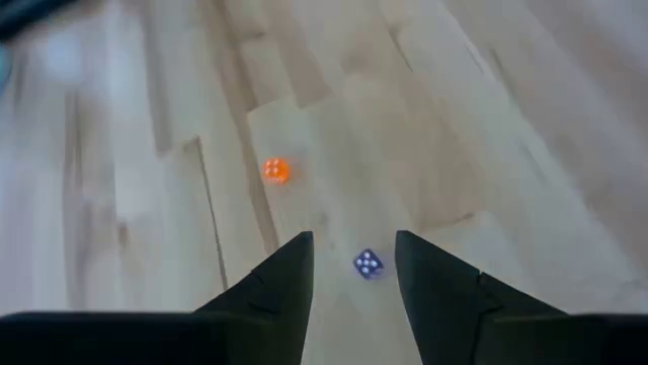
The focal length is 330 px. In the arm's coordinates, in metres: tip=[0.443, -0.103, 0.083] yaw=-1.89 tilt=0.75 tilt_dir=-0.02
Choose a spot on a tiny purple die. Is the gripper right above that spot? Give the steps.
Tiny purple die: at (368, 263)
Going straight down, the gripper lands at: (386, 272)
Gap right in the image ≈ -0.010 m
Gap up in the image ≈ 0.006 m
Image right, in the arm's axes = (cos(yaw), sin(yaw)) = (cos(-1.89), sin(-1.89)) = (-0.314, -0.949)
Image up, in the arm's axes = (-sin(yaw), cos(yaw)) = (0.949, -0.314)
Move = gap right * image right + gap up * image up = -0.010 * (-0.314, -0.949) + 0.006 * (0.949, -0.314) = (0.009, 0.008) m
New position = tip + move = (0.443, -0.103) + (0.009, 0.008) = (0.452, -0.095) m
Length of the move = sqrt(0.009^2 + 0.008^2) = 0.012 m
Lined up (within 0.02 m)? 0.012 < 0.02, so yes
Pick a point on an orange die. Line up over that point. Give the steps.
Orange die: at (277, 170)
Going straight down, the gripper lands at: (386, 272)
Gap right in the image ≈ -0.070 m
Gap up in the image ≈ 0.071 m
Image right, in the arm's axes = (cos(yaw), sin(yaw)) = (cos(-1.89), sin(-1.89)) = (-0.314, -0.949)
Image up, in the arm's axes = (-sin(yaw), cos(yaw)) = (0.949, -0.314)
Move = gap right * image right + gap up * image up = -0.070 * (-0.314, -0.949) + 0.071 * (0.949, -0.314) = (0.089, 0.044) m
New position = tip + move = (0.443, -0.103) + (0.089, 0.044) = (0.532, -0.059) m
Length of the move = sqrt(0.089^2 + 0.044^2) = 0.099 m
Lined up before moving (within 0.02 m)? 0.099 >= 0.02, so no
